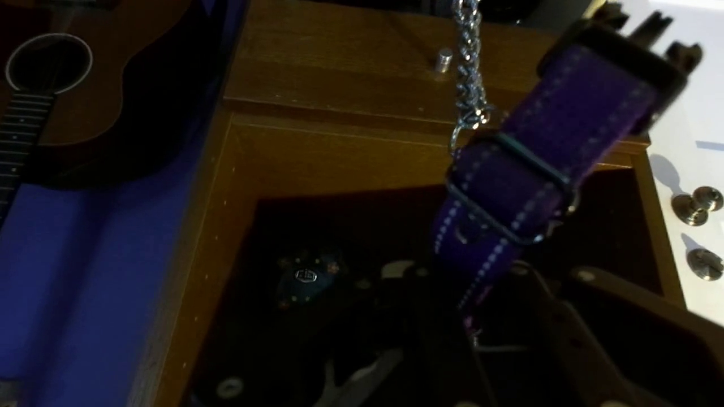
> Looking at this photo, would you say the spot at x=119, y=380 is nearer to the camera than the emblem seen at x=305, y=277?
Nope
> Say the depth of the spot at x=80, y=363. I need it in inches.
24.9
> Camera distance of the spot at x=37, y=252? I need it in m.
0.690
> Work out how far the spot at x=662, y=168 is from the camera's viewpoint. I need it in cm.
90.4
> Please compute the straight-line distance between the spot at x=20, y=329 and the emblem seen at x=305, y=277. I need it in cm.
47.9
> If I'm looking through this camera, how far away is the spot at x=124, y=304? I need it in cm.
67.2
